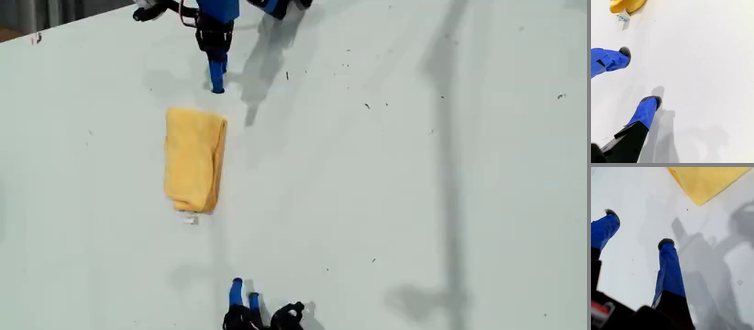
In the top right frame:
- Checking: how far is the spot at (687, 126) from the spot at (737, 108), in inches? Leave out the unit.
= 1.7
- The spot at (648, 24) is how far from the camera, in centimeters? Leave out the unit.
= 21.0
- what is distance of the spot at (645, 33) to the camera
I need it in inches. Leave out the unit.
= 8.1
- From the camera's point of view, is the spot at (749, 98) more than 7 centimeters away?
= yep
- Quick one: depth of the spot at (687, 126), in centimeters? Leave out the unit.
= 13.6
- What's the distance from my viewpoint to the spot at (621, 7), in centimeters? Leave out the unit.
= 23.8
